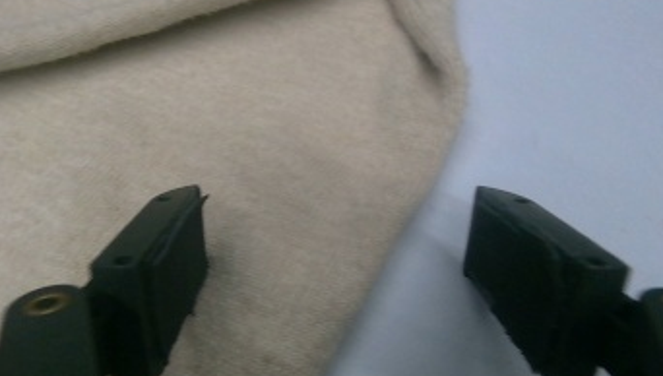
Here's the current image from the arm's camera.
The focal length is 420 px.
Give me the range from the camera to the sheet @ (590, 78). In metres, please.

The camera is 0.148 metres from the sheet @ (590, 78).

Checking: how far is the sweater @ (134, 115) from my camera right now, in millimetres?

It's 106 millimetres away.

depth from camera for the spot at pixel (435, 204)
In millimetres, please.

It's 115 millimetres away.

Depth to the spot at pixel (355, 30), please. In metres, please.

I'd say 0.145 metres.

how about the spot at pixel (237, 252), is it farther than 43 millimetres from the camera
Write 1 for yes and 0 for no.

1

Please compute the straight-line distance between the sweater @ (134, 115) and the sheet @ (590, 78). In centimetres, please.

It's about 14.5 centimetres.

